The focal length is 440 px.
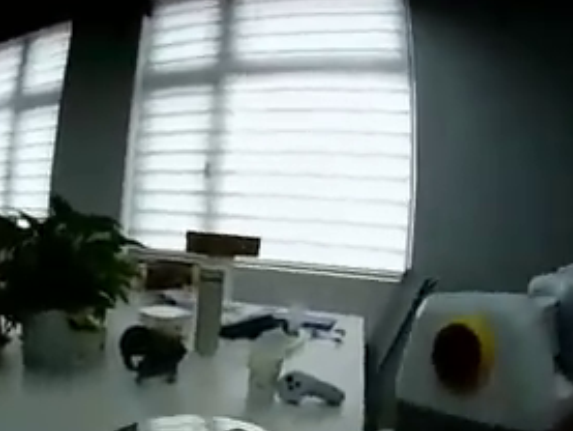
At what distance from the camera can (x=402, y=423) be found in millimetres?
163

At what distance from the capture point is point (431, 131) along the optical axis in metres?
2.168

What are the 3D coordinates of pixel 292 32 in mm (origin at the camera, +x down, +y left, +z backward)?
(-1101, -77, -2476)

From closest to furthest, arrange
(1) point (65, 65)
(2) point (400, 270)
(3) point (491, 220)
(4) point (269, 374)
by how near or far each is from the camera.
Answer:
(4) point (269, 374), (3) point (491, 220), (2) point (400, 270), (1) point (65, 65)

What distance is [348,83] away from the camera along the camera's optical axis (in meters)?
2.378

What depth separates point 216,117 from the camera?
2.549m

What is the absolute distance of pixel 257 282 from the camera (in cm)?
237.3

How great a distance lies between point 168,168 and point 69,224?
1.790m

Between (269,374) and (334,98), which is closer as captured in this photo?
(269,374)

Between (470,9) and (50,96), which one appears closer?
(470,9)

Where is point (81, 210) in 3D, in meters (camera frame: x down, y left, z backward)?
(-0.053, 1.337, -2.643)

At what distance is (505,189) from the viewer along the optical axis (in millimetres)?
2042

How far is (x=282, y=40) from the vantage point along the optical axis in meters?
2.488

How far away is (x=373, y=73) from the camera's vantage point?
2350 millimetres

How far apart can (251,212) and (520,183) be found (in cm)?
149.5

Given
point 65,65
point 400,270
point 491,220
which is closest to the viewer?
point 491,220

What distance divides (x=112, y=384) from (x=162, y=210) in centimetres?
190.5

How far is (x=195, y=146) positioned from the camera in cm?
256.2

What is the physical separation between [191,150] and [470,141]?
160.0 centimetres

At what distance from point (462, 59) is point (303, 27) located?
946mm

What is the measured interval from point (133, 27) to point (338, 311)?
88.28 inches

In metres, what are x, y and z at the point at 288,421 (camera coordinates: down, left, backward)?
(0.347, -0.015, -0.686)
